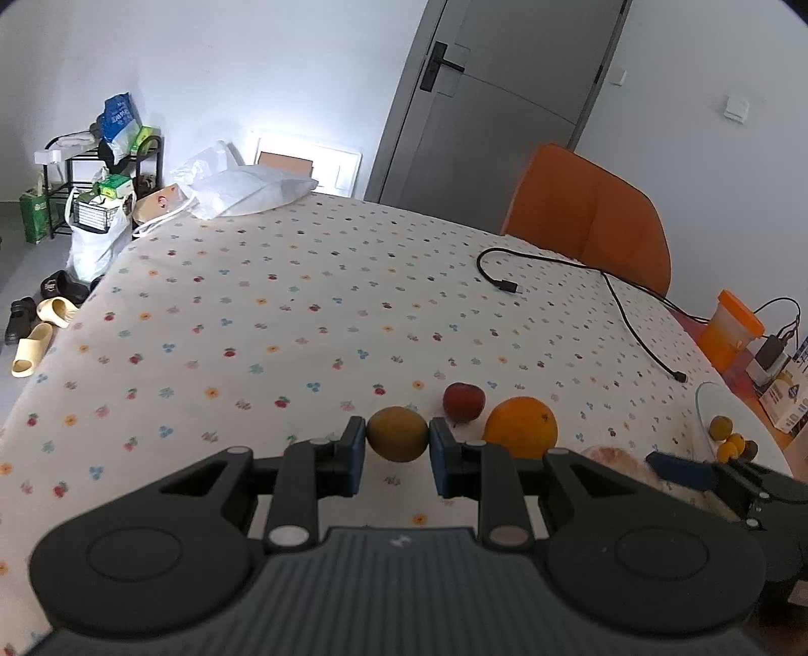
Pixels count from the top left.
Going straight from the small olive-brown round fruit near (716, 431) to the orange-lidded cup near (716, 338) covers 262 mm.
The depth of the red fruit near (464, 401) is 206 mm.
Measured across, the red fruit near (464, 401) comes to 25 mm.
